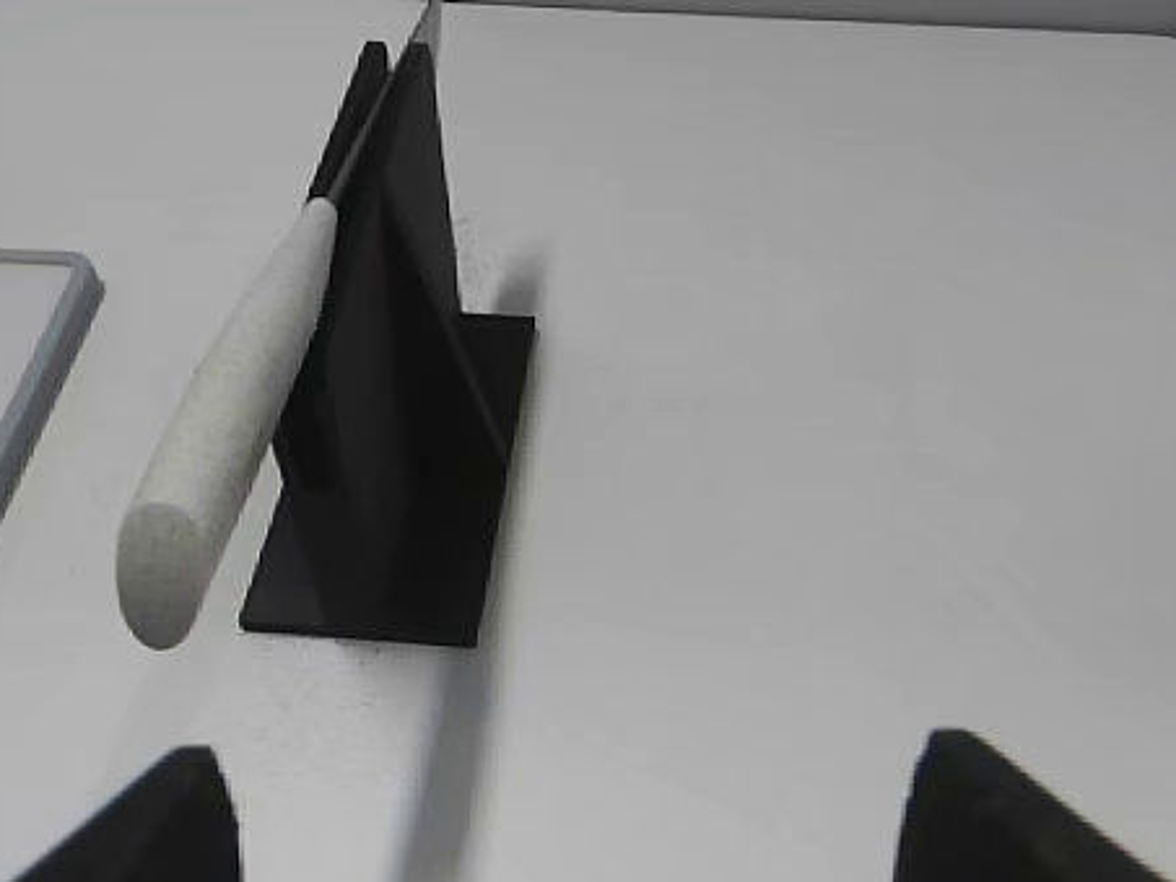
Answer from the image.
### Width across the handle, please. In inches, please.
Somewhere near 0.8 in.

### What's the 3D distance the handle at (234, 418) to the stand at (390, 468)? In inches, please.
Close to 5.1 in.

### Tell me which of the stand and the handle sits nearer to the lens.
It looks like the handle is nearer.

